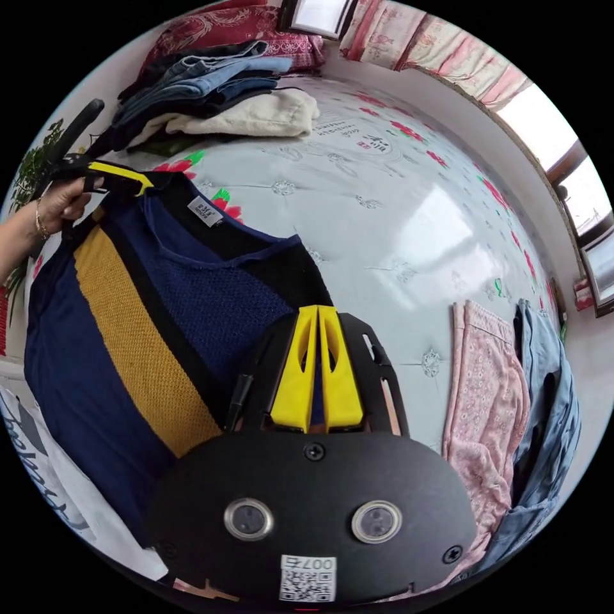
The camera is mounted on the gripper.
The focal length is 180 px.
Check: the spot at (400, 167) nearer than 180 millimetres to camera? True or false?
false
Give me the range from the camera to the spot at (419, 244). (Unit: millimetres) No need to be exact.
236 millimetres
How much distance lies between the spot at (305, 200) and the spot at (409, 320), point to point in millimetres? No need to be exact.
211 millimetres
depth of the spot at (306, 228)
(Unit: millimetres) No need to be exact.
209 millimetres
